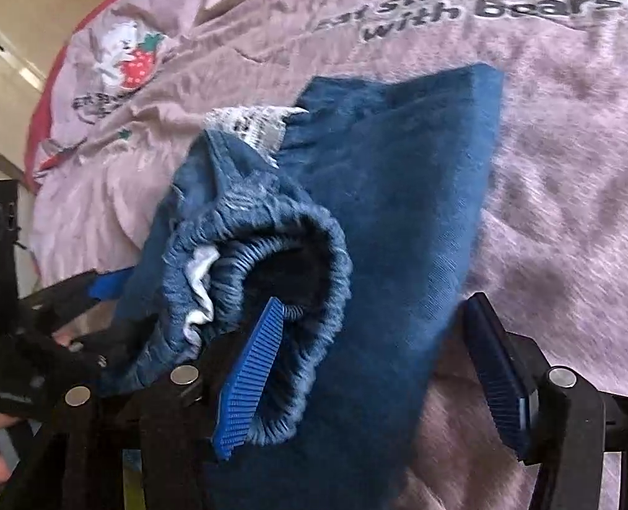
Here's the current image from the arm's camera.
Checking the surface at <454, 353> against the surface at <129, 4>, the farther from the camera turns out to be the surface at <129, 4>.
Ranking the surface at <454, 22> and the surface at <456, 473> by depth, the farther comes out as the surface at <454, 22>.
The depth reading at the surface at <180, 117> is 0.351 metres.
